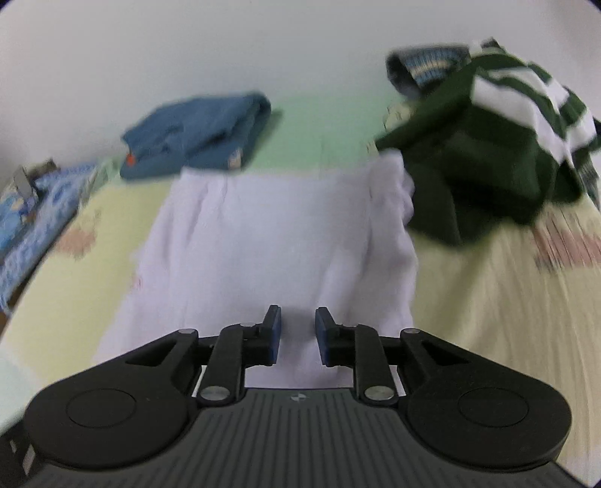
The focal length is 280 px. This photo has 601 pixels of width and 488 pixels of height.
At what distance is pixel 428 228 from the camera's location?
8.71 inches

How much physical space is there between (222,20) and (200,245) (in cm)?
42.3

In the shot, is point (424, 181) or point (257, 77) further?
point (257, 77)

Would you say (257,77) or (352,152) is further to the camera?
(257,77)

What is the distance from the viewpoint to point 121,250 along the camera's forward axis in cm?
28.0

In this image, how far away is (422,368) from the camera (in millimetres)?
62

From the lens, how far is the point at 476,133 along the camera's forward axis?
7.94 inches

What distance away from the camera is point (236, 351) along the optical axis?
74 mm

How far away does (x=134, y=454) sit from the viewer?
1.28 inches

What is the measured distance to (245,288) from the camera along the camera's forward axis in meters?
0.196

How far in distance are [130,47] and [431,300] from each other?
682mm

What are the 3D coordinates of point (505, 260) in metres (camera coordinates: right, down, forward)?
(0.176, 0.015, 0.190)

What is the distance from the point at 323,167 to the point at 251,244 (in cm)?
14.8

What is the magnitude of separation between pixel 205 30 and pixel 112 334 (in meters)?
0.508

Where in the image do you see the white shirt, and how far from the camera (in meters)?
[262,233], 0.228 meters

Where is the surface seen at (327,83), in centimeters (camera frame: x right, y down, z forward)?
(5.2, -28.6, 44.3)

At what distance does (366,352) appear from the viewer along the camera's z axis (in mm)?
74

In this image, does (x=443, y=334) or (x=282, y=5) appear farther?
(x=282, y=5)
